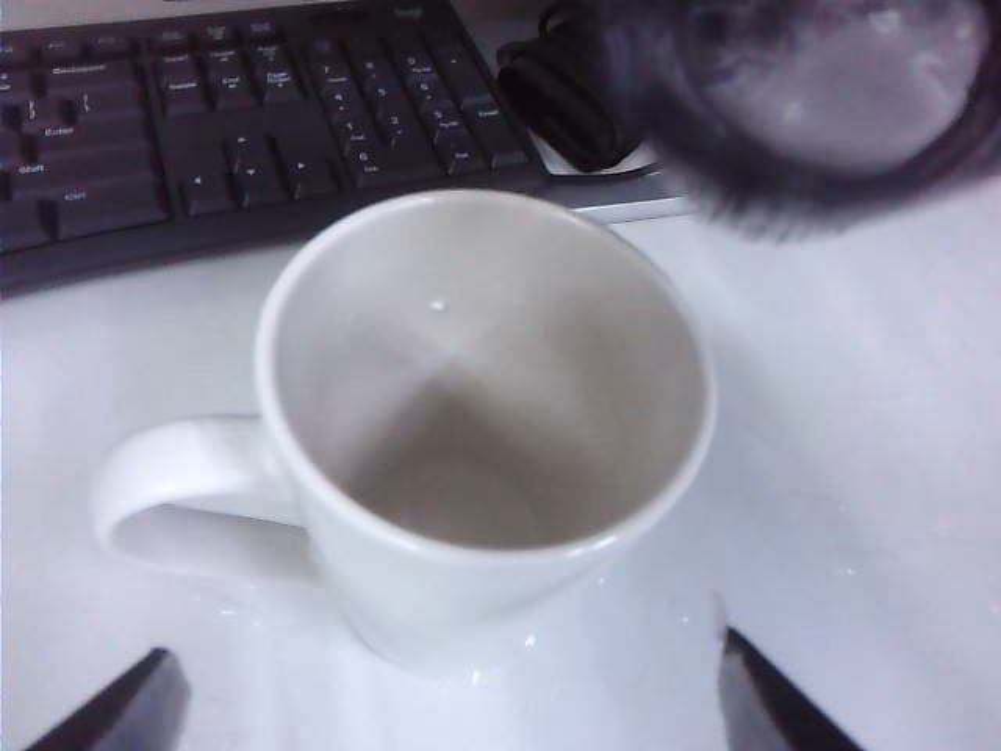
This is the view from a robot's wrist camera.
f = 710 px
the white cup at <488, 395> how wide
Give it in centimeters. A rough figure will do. About 7 cm.
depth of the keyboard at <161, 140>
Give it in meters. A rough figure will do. Approximately 0.28 m.
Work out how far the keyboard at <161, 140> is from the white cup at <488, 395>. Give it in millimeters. About 181 mm apart.
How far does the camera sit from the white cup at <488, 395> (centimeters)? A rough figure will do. I'd say 20 cm.
